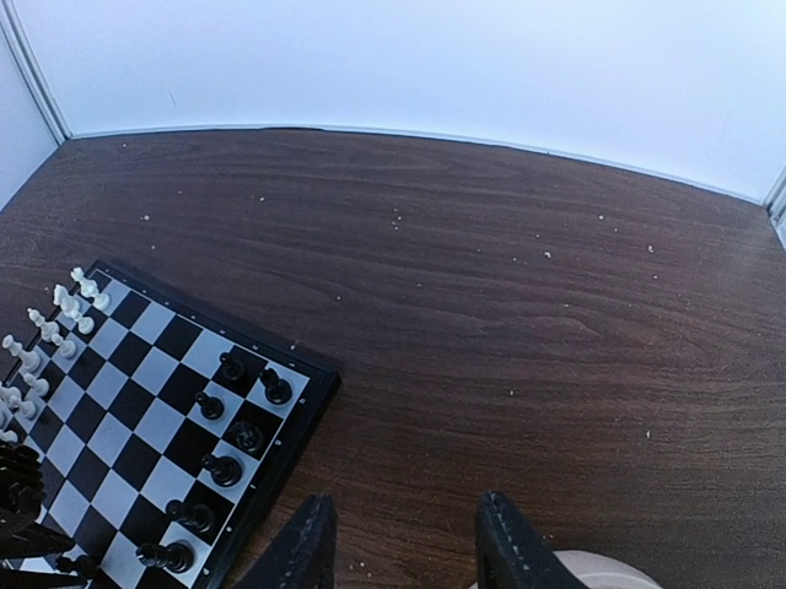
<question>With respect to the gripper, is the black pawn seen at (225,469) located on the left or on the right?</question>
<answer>left</answer>
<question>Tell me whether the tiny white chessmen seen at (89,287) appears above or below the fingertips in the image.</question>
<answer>above</answer>
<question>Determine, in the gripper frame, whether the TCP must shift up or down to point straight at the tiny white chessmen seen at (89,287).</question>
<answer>down</answer>
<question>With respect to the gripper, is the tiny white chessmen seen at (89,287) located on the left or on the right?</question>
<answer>left</answer>
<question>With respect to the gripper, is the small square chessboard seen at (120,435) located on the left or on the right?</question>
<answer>left</answer>
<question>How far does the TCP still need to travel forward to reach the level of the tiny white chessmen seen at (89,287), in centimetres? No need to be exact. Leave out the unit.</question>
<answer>22</answer>
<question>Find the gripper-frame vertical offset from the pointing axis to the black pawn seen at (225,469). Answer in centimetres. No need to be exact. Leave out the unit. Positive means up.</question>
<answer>-10</answer>
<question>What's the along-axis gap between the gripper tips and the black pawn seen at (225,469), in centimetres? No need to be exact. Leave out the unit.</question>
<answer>9</answer>
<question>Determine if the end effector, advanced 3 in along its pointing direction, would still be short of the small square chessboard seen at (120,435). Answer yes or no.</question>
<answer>yes</answer>
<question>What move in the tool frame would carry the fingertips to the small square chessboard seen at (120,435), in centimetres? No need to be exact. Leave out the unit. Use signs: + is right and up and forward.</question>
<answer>-20, -10, 11</answer>
